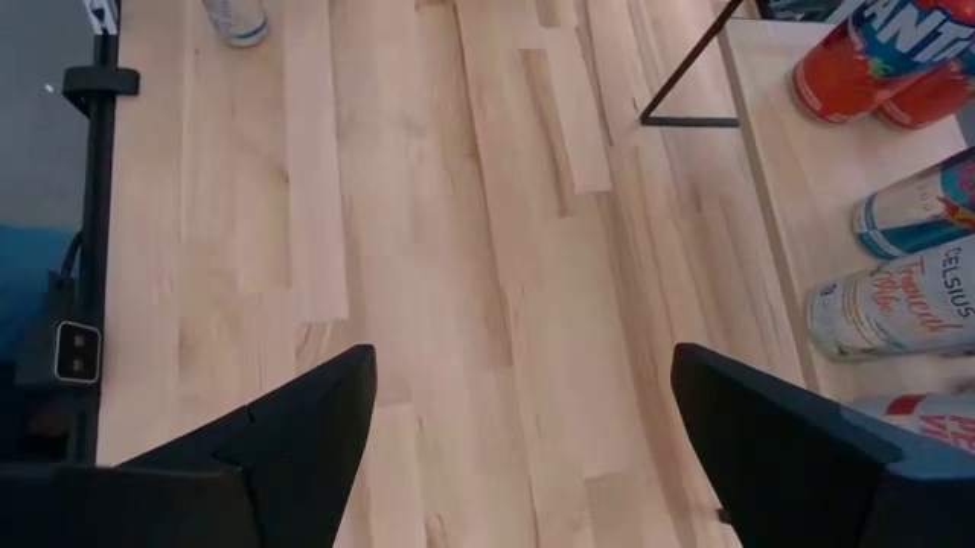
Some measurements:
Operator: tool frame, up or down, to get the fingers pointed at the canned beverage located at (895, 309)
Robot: Down.
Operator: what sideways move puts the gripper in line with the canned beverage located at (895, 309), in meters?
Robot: 0.220 m to the right.
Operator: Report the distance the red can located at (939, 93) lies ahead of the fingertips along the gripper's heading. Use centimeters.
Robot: About 28.7 cm.
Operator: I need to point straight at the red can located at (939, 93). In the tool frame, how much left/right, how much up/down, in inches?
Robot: 12.7 in to the right and 2.2 in up.
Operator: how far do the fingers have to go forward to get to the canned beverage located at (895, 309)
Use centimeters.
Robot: About 15.3 cm.
